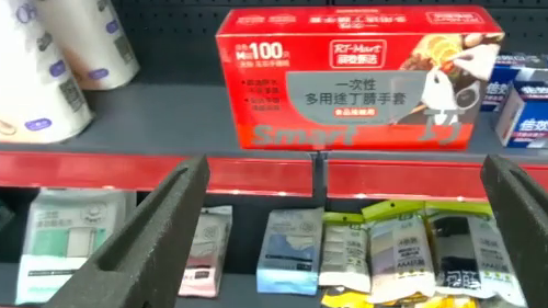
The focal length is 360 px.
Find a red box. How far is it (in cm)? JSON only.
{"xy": [352, 77], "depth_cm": 32.3}
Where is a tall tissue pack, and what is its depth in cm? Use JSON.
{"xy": [73, 4], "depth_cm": 41.3}
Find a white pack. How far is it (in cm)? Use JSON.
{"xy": [210, 239], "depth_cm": 76.7}
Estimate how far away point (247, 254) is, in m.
0.781
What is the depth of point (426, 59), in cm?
30.9
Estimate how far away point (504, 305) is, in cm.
62.4
